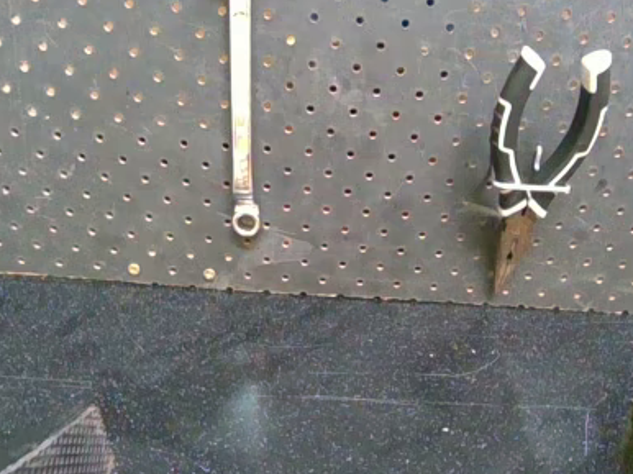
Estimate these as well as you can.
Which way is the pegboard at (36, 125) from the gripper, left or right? Left
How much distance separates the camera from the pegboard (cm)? 32.6 cm
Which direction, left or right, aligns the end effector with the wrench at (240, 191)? Left
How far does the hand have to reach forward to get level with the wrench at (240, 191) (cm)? 24.2 cm
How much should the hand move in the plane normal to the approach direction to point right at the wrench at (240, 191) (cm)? 8.7 cm to the left; 5.0 cm down
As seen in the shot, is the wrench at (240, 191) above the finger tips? Yes
